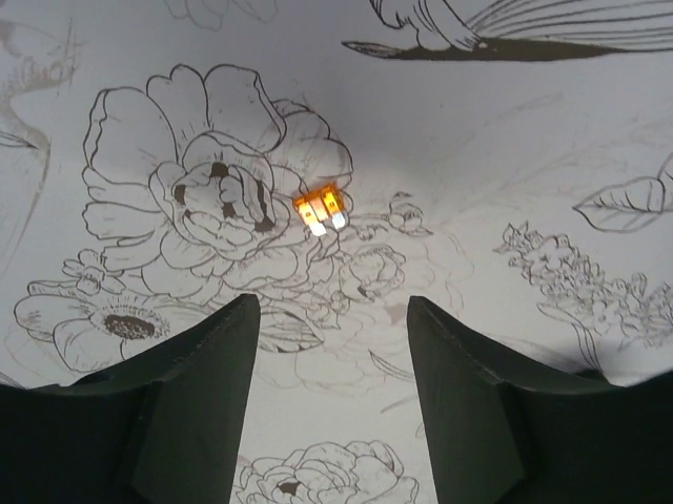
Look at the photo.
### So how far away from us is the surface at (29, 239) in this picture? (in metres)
Approximately 0.17 m.

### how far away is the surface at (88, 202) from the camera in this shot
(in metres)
The depth is 0.16 m.

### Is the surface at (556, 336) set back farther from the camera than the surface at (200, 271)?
yes

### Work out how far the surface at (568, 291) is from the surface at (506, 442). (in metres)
I'd say 0.16 m.

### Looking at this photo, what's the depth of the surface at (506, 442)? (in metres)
0.06 m.

